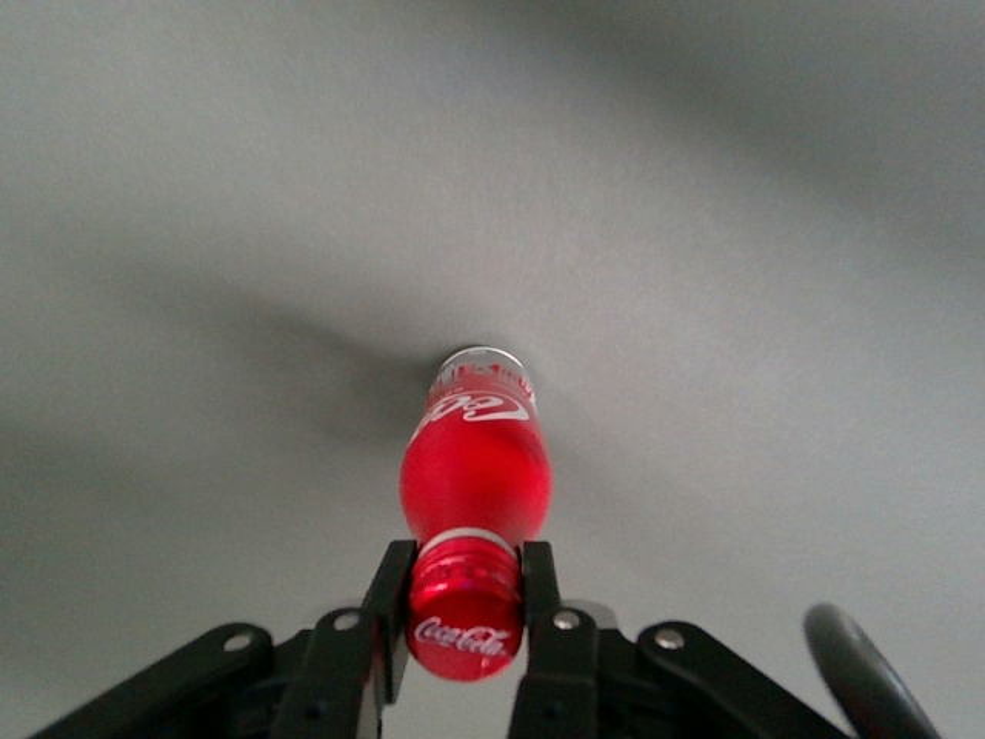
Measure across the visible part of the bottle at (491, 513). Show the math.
Actual size ≈ 4.3 cm
Edge pixels: (405, 513), (545, 513)
Size in pixels = 545 − 405 = 140 px
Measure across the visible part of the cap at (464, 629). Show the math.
Actual size ≈ 3.0 cm
Edge pixels: (464, 536), (464, 681)
Size in pixels = 681 − 536 = 145 px
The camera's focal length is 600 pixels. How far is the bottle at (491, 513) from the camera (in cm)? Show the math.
Distance from the camera = focal length × actual size ÷ size in pixels = 600 × 4.3 ÷ 140 = 18.4 cm
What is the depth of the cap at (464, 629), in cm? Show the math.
Distance from the camera = focal length × actual size ÷ size in pixels = 600 × 3.0 ÷ 145 = 12.4 cm
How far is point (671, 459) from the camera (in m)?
0.314
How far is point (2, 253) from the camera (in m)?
0.285
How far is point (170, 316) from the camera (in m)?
0.293
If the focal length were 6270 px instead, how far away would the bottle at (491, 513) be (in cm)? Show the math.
Distance from the camera = focal length × actual size ÷ size in pixels = 6270 × 4.3 ÷ 140 = 192.6 cm
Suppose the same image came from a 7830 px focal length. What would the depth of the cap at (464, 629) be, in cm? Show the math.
Distance from the camera = focal length × actual size ÷ size in pixels = 7830 × 3.0 ÷ 145 = 162.0 cm
